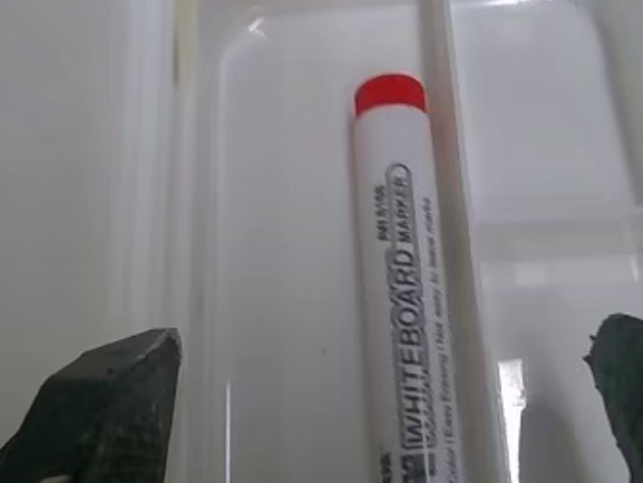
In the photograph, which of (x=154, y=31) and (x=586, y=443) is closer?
(x=586, y=443)

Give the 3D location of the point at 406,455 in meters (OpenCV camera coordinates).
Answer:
(0.014, 0.036, 0.124)

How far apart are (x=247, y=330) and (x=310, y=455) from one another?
0.025 m

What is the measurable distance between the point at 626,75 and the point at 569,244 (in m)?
0.038

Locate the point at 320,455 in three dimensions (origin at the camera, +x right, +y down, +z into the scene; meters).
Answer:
(0.000, 0.037, 0.129)

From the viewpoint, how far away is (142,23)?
15.9 centimetres

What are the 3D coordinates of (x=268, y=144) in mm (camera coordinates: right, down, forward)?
(-11, -19, 154)

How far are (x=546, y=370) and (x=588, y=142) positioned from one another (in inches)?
1.80

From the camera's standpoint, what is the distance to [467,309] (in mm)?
132

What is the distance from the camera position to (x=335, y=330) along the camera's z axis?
0.451 ft

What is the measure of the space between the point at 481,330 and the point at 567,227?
0.088ft

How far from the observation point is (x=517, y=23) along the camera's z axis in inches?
6.24

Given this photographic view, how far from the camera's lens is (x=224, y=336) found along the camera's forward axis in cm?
13.8

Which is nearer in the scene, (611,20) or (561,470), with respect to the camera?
(561,470)

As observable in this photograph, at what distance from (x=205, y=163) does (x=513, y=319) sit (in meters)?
0.066

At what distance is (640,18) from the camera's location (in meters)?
0.153

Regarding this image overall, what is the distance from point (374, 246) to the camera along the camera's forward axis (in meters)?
0.140

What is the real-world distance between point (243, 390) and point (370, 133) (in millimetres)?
54

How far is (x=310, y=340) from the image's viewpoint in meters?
0.137

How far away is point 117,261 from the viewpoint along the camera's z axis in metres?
0.141
